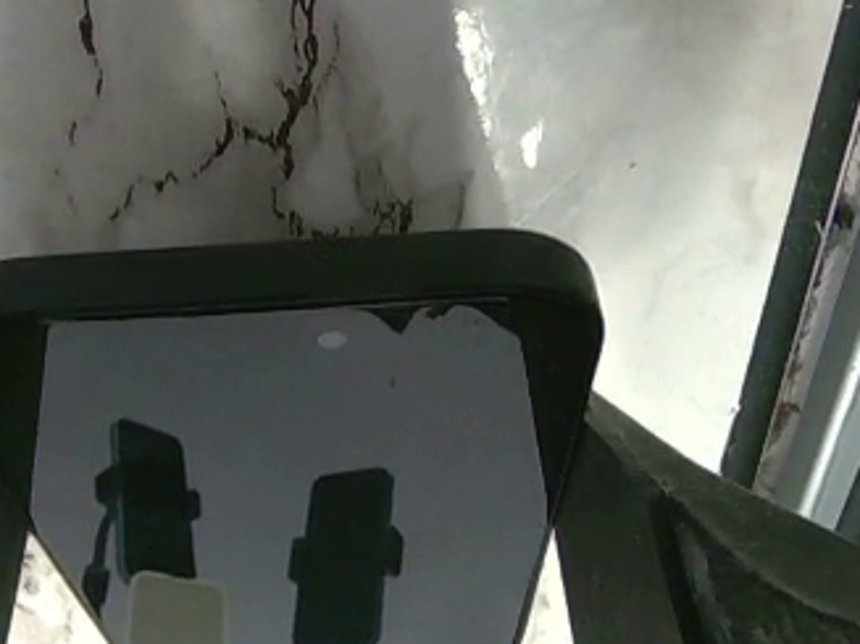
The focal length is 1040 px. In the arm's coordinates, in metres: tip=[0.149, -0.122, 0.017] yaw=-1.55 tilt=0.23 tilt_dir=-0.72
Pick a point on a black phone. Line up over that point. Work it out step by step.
Black phone: at (285, 453)
Spot straight below the gripper: (293, 410)
Error right in the picture ~ -0.003 m
Error up in the picture ~ 0.013 m (as if seen from straight overhead; perspective puts the point's pixel below the landing spot)
Picture right, in the arm's axes = (cos(yaw), sin(yaw)) = (cos(-1.55), sin(-1.55)) = (0.021, -1.000)
Picture up, in the arm's axes = (-sin(yaw), cos(yaw)) = (1.000, 0.021)
Move = error right * picture right + error up * picture up = -0.003 * (0.021, -1.000) + 0.013 * (1.000, 0.021) = (0.013, 0.003) m
Target = tip + move = (0.149, -0.122) + (0.013, 0.003) = (0.162, -0.119) m
Length of the move = sqrt(0.013**2 + 0.003**2) = 0.013 m
Lined up before moving (within 0.02 m)? 0.013 < 0.02, so yes
